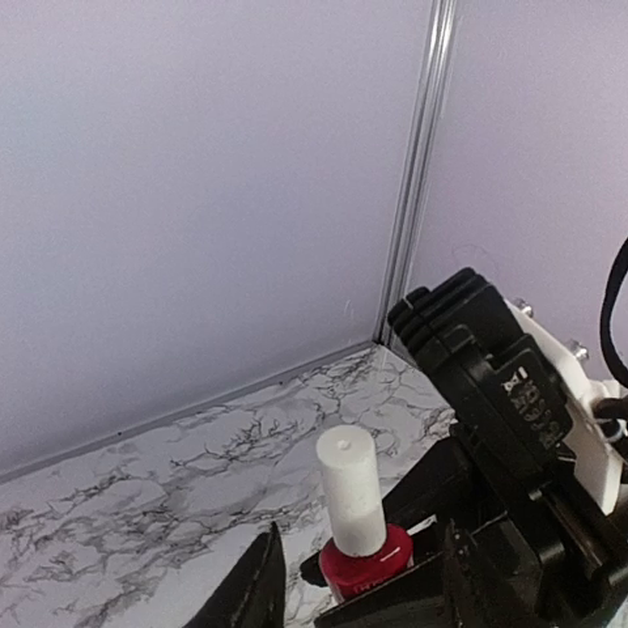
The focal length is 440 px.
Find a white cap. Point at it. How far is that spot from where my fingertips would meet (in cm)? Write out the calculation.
Where the fingertips would meet: pixel (363, 552), depth ≈ 9.3 cm
White cap: pixel (346, 450), depth ≈ 10.6 cm
Ahead = object depth - fingertip depth = 10.6 - 9.3 = 1.3 cm
Right of the fingertips ≈ -0.4 cm
Down from the fingertips ≈ -2.1 cm
Total distance = sqrt(ahead^2 + right^2 + down^2) = sqrt(1.3^2 + (-0.4)^2 + (-2.1)^2) = 2.5 cm
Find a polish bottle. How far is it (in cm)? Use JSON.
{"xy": [366, 552], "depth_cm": 12.5}
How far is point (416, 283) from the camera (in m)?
0.844
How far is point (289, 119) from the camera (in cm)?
56.3
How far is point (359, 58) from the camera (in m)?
0.584
